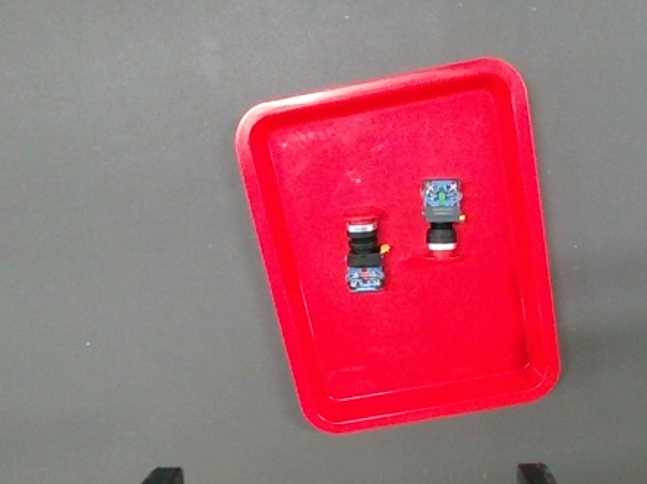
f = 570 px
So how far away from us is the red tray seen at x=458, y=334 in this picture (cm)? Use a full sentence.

From the viewpoint of this photo, the red tray seen at x=458, y=334 is 58.8 cm away.

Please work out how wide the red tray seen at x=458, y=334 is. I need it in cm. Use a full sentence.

The breadth of the red tray seen at x=458, y=334 is about 27.0 cm.

